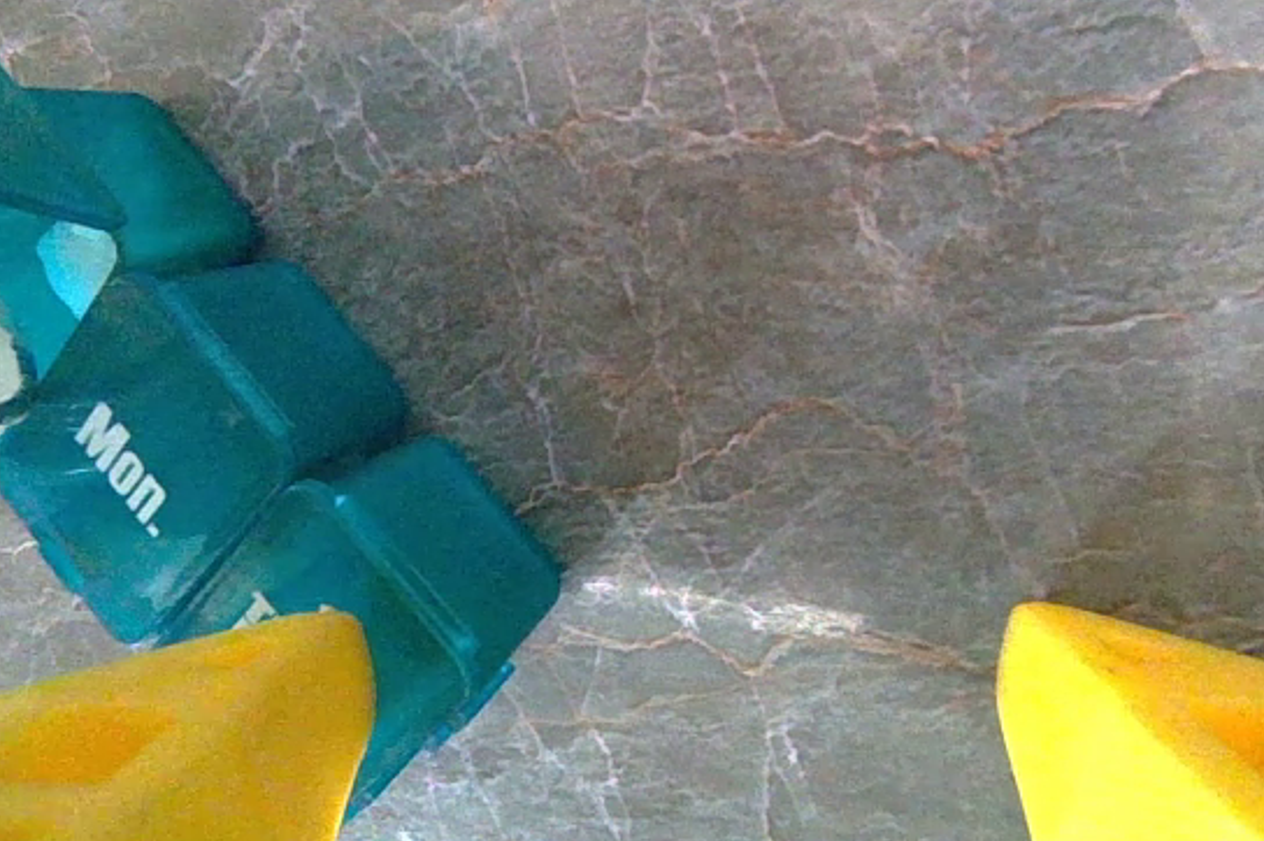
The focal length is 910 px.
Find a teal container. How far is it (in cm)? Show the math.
Location: (200, 393)
Opposite edges: (36, 535), (328, 302)
Span in pixels = sqrt((328 - 36)^2 + (535 - 302)^2) = 374 px
Real span ≈ 4.2 cm
Distance from the camera = focal length * real span / span in pixels = 910 * 4.2 / 374 = 10.2 cm
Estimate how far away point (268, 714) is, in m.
0.07
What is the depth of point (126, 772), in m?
0.06
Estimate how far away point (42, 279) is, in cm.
9.6
